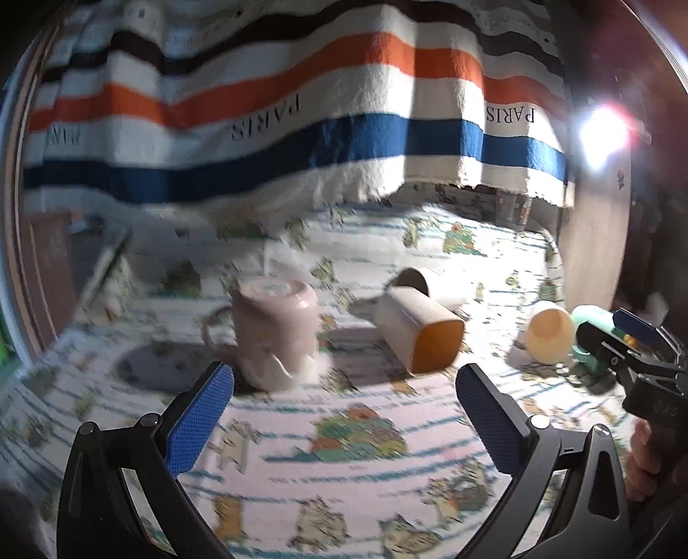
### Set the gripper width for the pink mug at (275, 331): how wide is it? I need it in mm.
about 77 mm

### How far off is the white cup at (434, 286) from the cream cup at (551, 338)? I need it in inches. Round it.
about 7 in

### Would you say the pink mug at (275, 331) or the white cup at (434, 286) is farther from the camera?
the white cup

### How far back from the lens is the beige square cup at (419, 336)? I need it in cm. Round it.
about 25 cm

